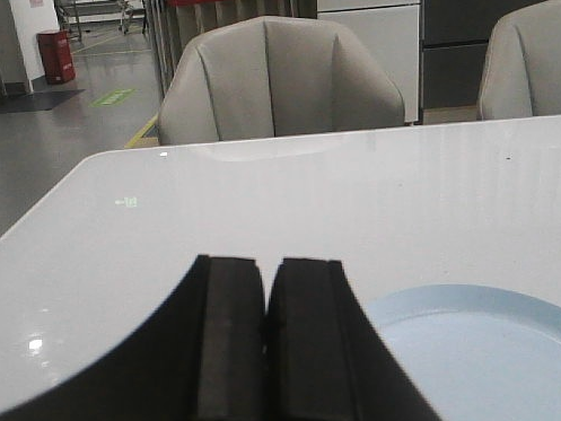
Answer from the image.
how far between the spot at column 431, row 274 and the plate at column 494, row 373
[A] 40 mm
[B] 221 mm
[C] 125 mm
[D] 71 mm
C
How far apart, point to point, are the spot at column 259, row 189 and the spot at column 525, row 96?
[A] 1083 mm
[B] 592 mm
B
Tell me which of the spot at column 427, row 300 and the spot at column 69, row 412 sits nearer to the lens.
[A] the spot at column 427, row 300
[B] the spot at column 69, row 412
B
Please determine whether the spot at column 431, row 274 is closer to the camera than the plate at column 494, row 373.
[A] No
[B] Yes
A
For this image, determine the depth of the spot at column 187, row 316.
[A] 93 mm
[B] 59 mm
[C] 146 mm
A
